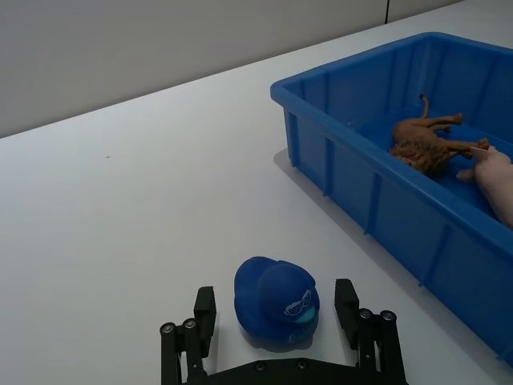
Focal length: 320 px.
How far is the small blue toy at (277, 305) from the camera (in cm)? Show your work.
True size ≈ 3.9 cm
Opposite edges: (277, 261), (277, 344)
Size in the image = 344 - 261 = 83 px
Distance from the camera = focal length · true size / size in the image = 320 · 3.9 / 83 = 15.0 cm
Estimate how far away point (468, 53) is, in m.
0.262
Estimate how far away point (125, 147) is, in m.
0.337
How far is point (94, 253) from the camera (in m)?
0.230
